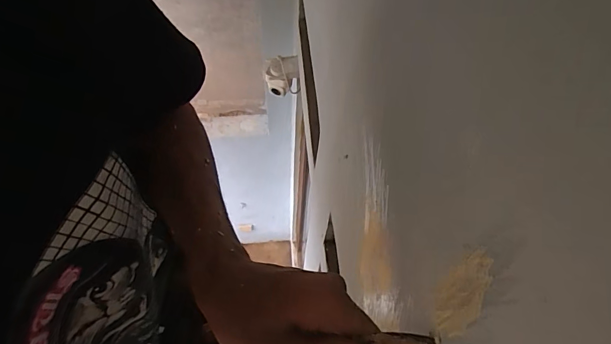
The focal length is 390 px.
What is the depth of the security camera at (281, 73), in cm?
116.9
